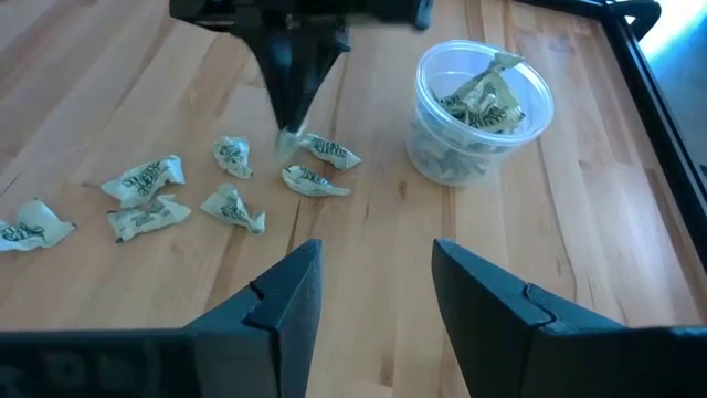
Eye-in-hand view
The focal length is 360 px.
- What's the distance from my viewpoint to the spot at pixel (x=665, y=229)?
- Approximately 33.0 cm
- Assess if the spot at pixel (x=644, y=200) is at a larger distance from the camera than the spot at pixel (x=345, y=18).
- Yes
- Give the depth of the spot at pixel (x=446, y=111) relative to the camera.
- Approximately 27.3 cm
- Say the depth of the spot at pixel (x=411, y=95).
- Approximately 37.4 cm
- If you stretched a string from the spot at pixel (x=28, y=238) straight to the spot at pixel (x=411, y=95), how long would it be?
- Approximately 33.6 cm
